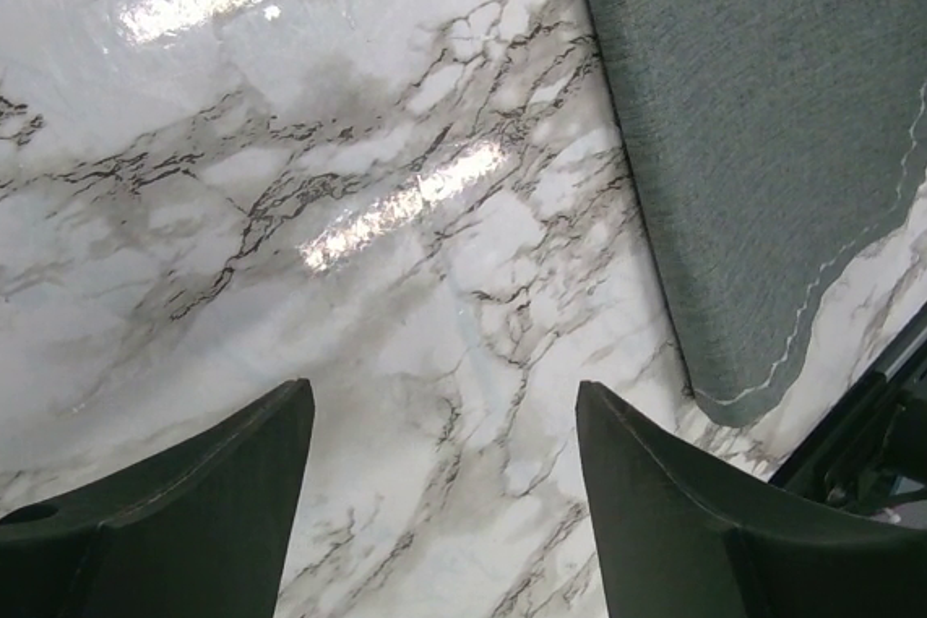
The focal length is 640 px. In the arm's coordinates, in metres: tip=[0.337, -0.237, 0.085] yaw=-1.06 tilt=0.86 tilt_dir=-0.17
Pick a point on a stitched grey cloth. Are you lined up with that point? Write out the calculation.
Stitched grey cloth: at (770, 47)
Going straight down, the gripper lands at: (325, 333)
Offset right in the image ≈ 0.213 m
Offset up in the image ≈ 0.101 m
Image right, in the arm's axes = (cos(yaw), sin(yaw)) = (cos(-1.06), sin(-1.06)) = (0.489, -0.872)
Image up, in the arm's axes = (-sin(yaw), cos(yaw)) = (0.872, 0.489)
Move = offset right × image right + offset up × image up = 0.213 × (0.489, -0.872) + 0.101 × (0.872, 0.489) = (0.192, -0.136) m
Goal = tip + move = (0.337, -0.237) + (0.192, -0.136) = (0.529, -0.373) m
Distance to move = √(0.192² + (-0.136)²) = 0.235 m
Lined up (within 0.02 m)? 0.235 ≥ 0.02, so no
